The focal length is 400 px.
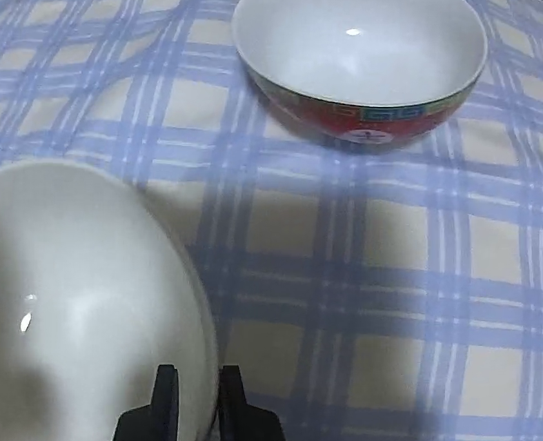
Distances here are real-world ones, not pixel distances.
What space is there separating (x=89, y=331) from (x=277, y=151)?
0.372ft

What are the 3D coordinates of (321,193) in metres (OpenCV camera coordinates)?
(0.022, -0.012, 0.172)

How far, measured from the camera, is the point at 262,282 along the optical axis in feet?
0.52

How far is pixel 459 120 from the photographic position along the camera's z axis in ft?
0.60

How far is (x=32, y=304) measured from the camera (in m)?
0.14

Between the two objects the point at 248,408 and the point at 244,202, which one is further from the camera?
the point at 244,202

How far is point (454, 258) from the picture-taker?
157 mm

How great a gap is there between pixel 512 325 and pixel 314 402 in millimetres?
93

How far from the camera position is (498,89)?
19.2 centimetres

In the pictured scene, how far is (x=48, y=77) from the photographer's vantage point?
21.3 centimetres

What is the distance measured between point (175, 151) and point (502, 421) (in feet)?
0.62

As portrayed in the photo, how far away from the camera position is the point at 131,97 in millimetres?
193

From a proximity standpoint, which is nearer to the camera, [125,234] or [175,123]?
[125,234]

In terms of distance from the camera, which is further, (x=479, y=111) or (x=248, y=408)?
(x=479, y=111)

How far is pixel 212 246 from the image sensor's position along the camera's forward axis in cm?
16.6

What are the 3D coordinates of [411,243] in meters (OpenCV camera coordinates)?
(0.059, 0.008, 0.161)

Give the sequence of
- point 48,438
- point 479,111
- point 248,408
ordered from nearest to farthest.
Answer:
point 248,408
point 48,438
point 479,111

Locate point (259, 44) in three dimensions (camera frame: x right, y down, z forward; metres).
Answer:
(-0.003, -0.083, 0.175)

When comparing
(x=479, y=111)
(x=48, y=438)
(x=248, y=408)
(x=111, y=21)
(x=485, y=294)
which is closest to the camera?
(x=248, y=408)

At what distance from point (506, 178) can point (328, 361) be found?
12.1cm

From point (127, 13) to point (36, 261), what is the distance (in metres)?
0.19

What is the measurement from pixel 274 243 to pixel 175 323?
0.178 feet

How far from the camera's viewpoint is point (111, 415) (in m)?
0.13
